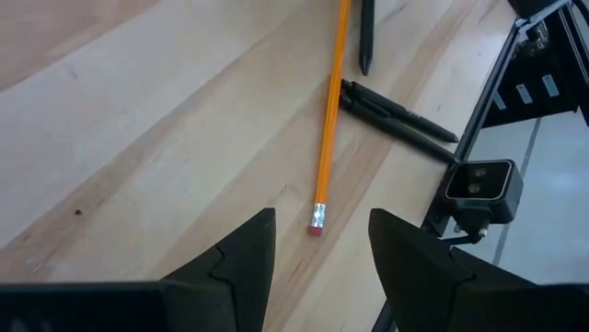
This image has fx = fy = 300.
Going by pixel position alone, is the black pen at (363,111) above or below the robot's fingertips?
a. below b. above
b.
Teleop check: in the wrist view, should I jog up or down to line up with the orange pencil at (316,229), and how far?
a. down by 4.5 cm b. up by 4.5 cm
a.
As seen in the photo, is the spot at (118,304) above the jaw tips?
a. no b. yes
a.
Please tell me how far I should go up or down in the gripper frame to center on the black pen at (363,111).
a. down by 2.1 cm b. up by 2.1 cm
b.
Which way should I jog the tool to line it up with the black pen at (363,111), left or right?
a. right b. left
a.
